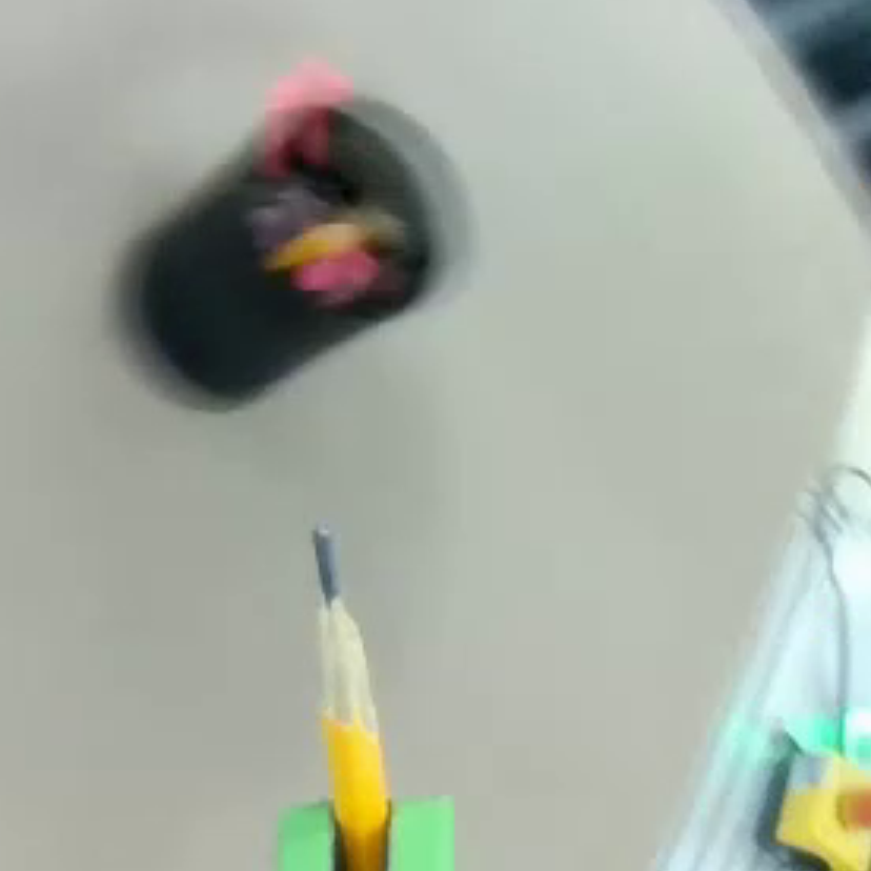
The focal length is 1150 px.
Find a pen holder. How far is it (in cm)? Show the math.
Position in the image: (231, 320)
Edges: (240, 158), (342, 340)
Span in the image = √((342 - 240)² + (340 - 158)²) = 209 px
Real span ≈ 7.0 cm
Distance = focal length · real span / span in the image = 1150 · 7.0 / 209 = 38.5 cm
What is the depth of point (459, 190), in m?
0.548
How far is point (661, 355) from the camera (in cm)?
62.2
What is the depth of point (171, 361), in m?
0.426
